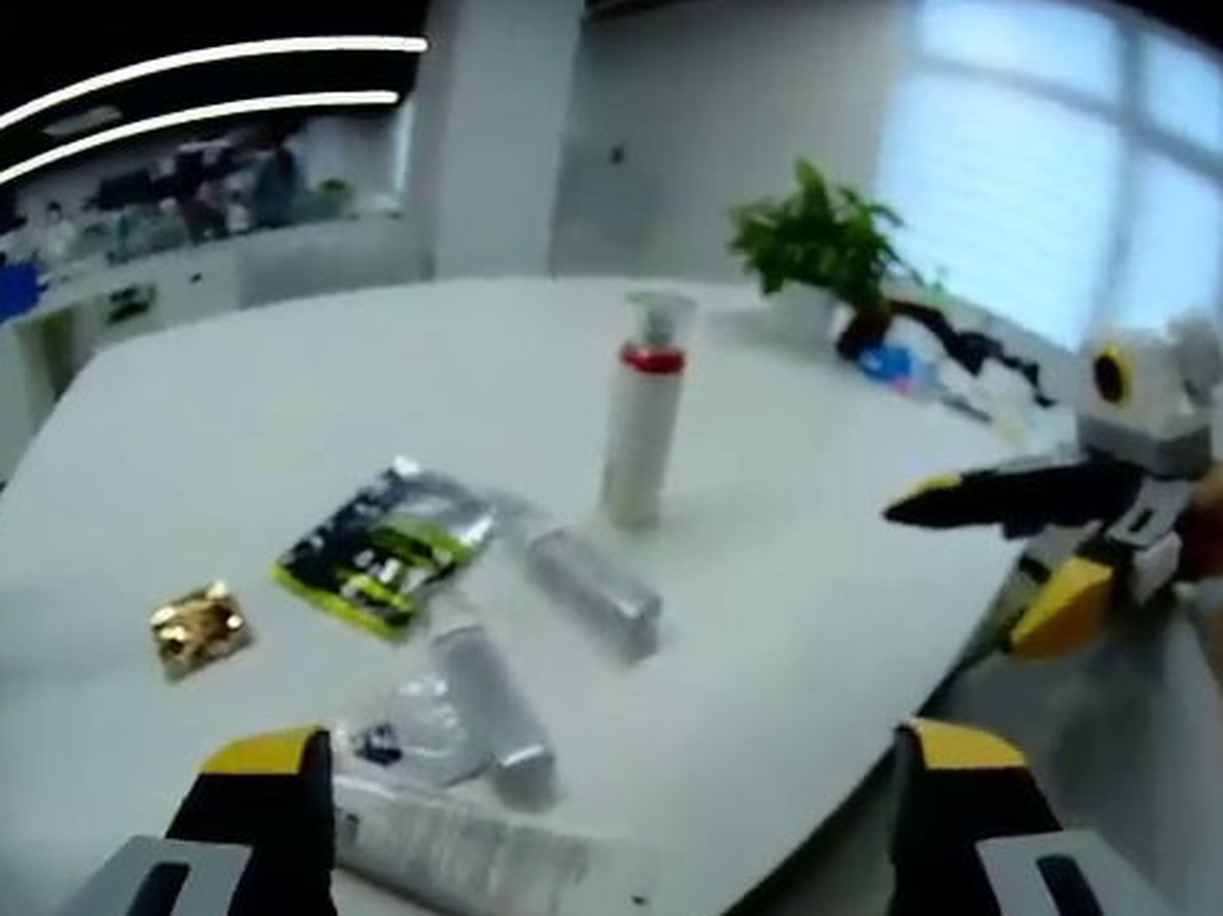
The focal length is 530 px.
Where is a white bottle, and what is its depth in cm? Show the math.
Pixel: (647, 385)
Edges: (612, 404), (676, 415)
Span in pixels = sqrt((676 - 612)^2 + (415 - 404)^2) = 65 px
Actual span ≈ 4.3 cm
Distance from the camera = focal length * actual span / span in pixels = 530 * 4.3 / 65 = 35.1 cm
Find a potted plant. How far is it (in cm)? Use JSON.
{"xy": [819, 235], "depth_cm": 87.3}
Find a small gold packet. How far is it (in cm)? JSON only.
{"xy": [203, 627], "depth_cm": 25.1}
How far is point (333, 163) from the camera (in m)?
3.615
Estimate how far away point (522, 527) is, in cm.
38.1
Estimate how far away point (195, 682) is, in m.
0.221
